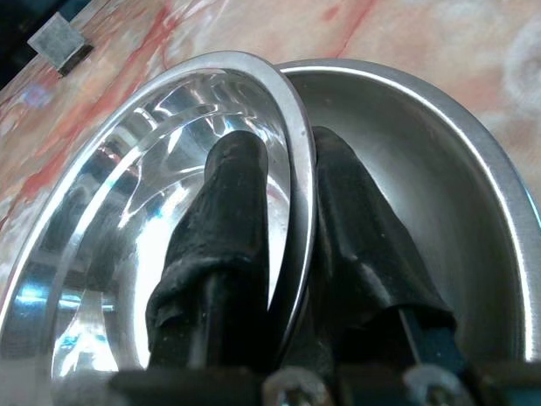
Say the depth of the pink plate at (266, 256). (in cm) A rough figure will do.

not in this picture

How far would I have to move to get from the spot at (242, 17) to the plate at (447, 167) in a straight line in cm? A rough figure will do.

25

